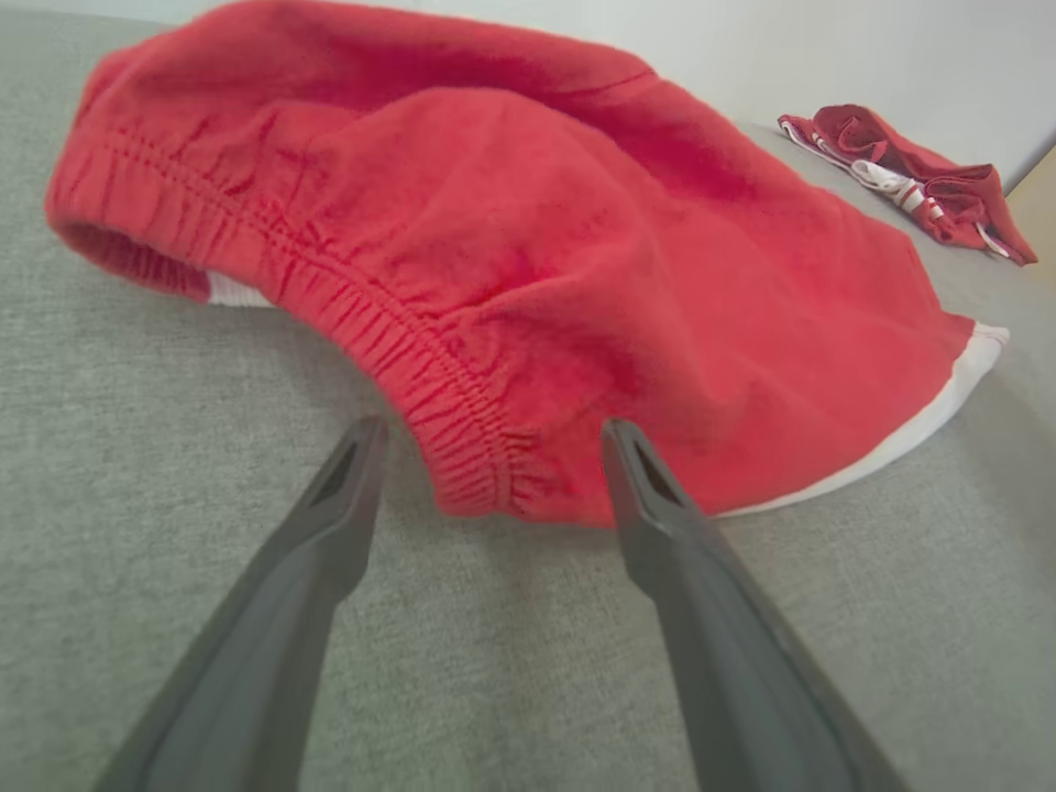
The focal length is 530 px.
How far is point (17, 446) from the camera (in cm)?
10.9
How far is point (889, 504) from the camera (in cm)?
17.9
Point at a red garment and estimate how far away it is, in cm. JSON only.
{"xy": [559, 256], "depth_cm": 12.4}
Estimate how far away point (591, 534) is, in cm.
13.5
